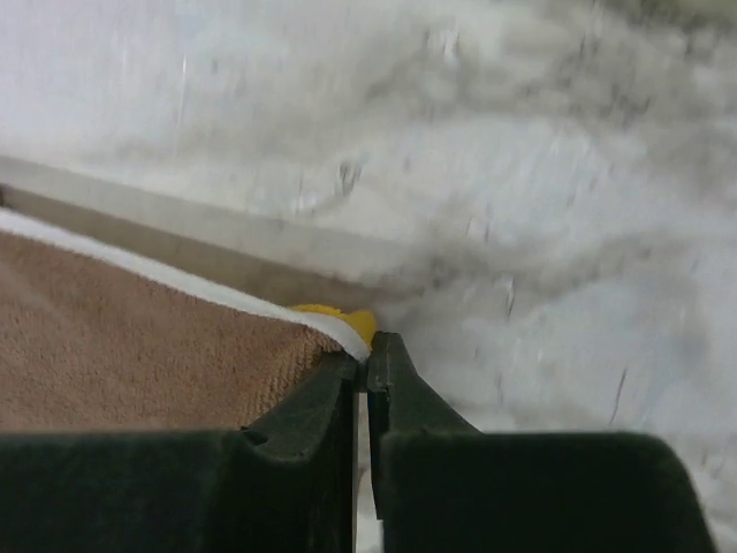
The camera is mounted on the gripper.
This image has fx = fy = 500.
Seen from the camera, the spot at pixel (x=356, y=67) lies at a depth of 13.7 cm.
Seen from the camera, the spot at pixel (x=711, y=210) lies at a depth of 13.8 cm.
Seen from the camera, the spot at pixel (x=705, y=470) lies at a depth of 16.1 cm.
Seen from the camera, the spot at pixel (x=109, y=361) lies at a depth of 16.5 cm.
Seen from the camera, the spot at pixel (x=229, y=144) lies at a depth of 14.7 cm.
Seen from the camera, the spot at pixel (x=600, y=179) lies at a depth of 13.9 cm.
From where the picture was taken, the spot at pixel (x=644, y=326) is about 14.9 cm away.
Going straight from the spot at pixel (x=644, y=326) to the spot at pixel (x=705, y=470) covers 5.9 cm.
